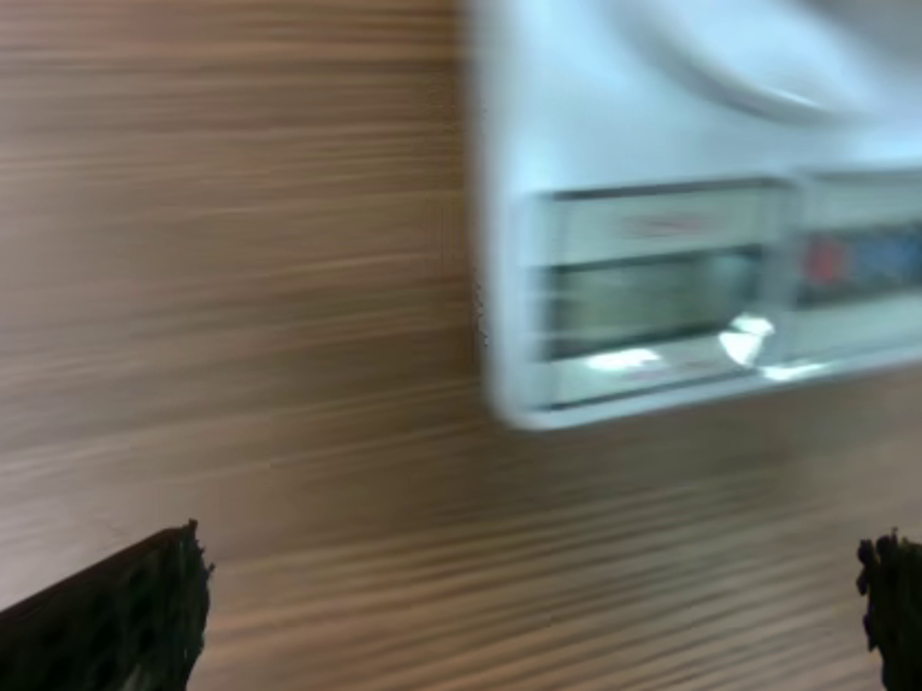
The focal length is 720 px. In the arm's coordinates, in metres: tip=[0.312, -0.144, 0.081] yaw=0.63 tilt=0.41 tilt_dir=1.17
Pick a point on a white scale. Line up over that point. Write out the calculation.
White scale: at (749, 143)
Spot straight below the gripper: (417, 368)
Gap right in the image ~ 0.078 m
Gap up in the image ~ 0.057 m
Image right, in the arm's axes = (cos(yaw), sin(yaw)) = (cos(0.63), sin(0.63)) = (0.808, 0.589)
Image up, in the arm's axes = (-sin(yaw), cos(yaw)) = (-0.589, 0.808)
Move = gap right * image right + gap up * image up = 0.078 * (0.808, 0.589) + 0.057 * (-0.589, 0.808) = (0.029, 0.092) m
Target = tip + move = (0.312, -0.144) + (0.029, 0.092) = (0.341, -0.052) m
Length of the move = sqrt(0.029**2 + 0.092**2) = 0.096 m
Lined up before the move (within 0.02 m)? 0.096 >= 0.02, so no
